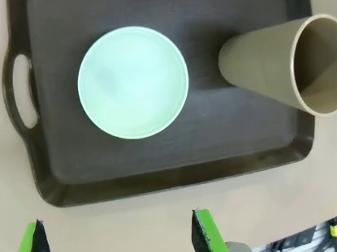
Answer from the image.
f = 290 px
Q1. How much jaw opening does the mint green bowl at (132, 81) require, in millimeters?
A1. 115 millimeters, roughly.

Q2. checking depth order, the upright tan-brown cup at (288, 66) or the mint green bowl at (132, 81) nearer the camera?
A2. The upright tan-brown cup.

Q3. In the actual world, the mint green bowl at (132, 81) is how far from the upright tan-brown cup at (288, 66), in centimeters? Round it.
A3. Somewhere around 19 centimeters.

